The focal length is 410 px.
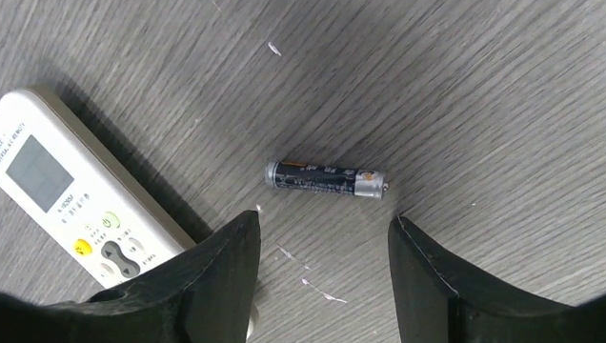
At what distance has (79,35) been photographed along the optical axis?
16.2 centimetres

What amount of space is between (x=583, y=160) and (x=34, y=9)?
200 millimetres

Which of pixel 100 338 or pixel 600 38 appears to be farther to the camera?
pixel 600 38

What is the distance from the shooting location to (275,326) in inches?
7.61

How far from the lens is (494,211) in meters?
0.134

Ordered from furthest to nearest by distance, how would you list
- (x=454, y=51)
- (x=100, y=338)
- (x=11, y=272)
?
(x=11, y=272), (x=454, y=51), (x=100, y=338)

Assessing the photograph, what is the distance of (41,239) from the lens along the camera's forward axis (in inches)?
8.85

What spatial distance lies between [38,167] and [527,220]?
181mm

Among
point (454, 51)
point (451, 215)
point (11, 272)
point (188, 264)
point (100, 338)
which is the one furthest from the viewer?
point (11, 272)

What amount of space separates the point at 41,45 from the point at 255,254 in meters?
0.120

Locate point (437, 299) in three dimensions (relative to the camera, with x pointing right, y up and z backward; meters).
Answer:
(0.027, -0.026, -0.080)

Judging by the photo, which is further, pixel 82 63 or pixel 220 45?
pixel 82 63

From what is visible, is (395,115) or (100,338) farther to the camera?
(395,115)

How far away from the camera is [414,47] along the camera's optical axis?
0.122m

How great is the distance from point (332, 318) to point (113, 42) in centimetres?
14.1

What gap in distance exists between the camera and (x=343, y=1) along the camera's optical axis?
124mm

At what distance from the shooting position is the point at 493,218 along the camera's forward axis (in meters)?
0.135

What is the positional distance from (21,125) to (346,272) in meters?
0.135

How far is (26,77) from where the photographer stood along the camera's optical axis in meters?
0.180

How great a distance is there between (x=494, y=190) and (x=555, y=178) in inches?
0.72

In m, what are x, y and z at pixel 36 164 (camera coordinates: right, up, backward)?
(-0.103, 0.003, -0.166)

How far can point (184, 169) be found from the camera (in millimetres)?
172

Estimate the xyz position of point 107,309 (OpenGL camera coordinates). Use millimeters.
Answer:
(-31, -22, -67)
